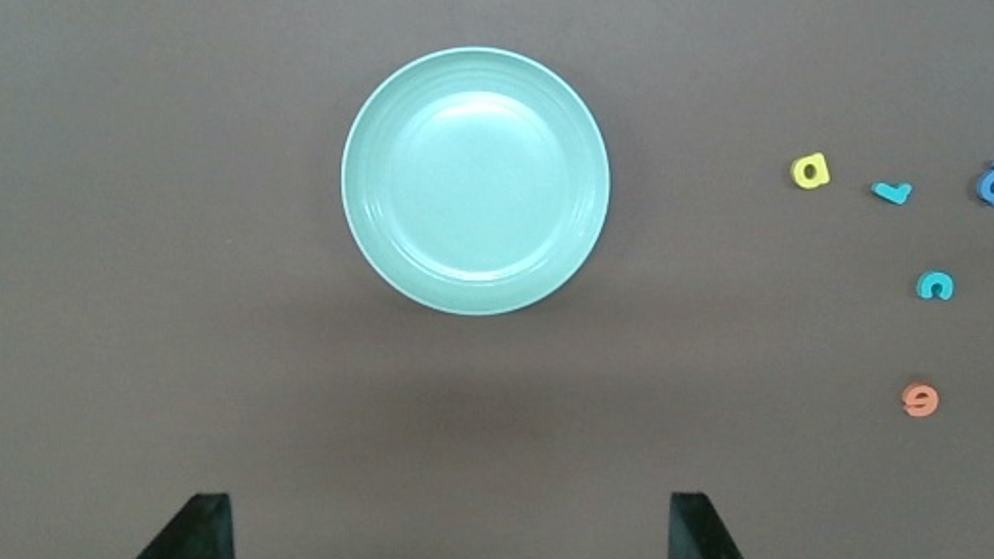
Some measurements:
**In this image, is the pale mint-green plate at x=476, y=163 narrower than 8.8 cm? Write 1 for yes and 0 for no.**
0

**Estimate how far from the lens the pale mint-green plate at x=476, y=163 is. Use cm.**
55.7 cm

